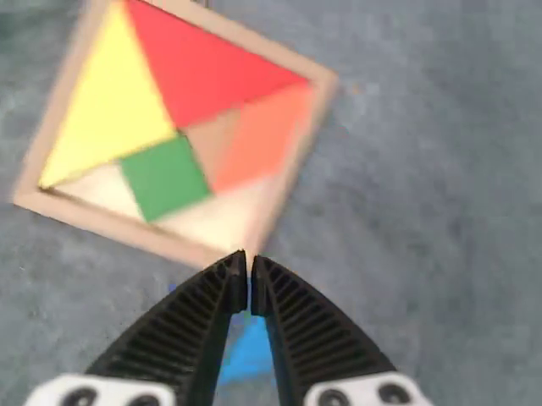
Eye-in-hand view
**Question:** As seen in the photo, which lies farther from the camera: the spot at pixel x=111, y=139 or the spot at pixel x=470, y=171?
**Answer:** the spot at pixel x=470, y=171

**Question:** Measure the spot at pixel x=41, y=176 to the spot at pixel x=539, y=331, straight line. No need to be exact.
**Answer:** 29cm

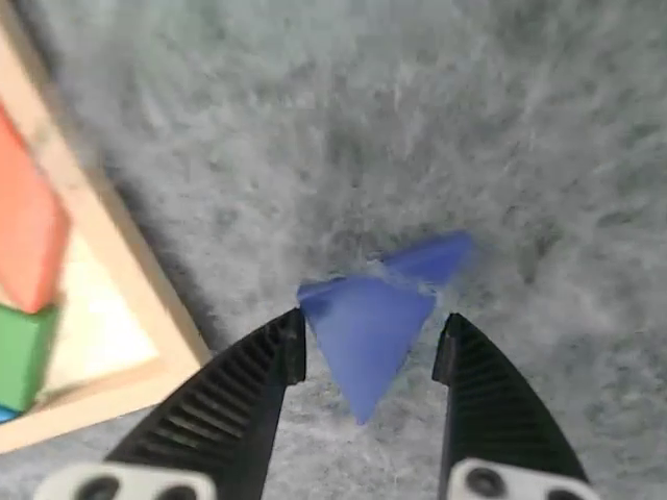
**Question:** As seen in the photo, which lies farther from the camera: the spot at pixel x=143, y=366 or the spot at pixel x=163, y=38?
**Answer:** the spot at pixel x=143, y=366

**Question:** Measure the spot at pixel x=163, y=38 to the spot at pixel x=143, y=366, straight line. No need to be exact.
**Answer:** 9cm

